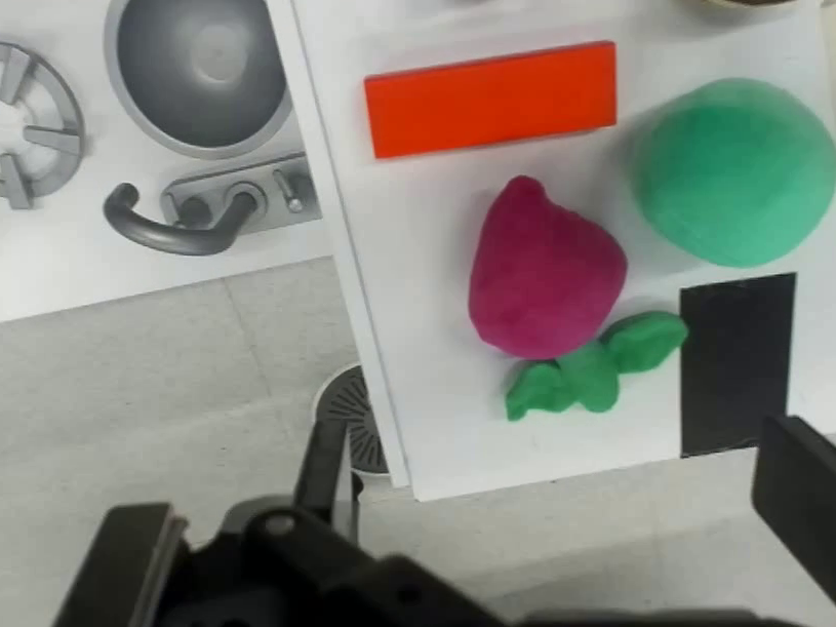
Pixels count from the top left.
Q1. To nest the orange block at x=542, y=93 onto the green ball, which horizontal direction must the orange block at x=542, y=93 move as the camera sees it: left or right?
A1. Right.

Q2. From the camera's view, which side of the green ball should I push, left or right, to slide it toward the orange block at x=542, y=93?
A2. Right.

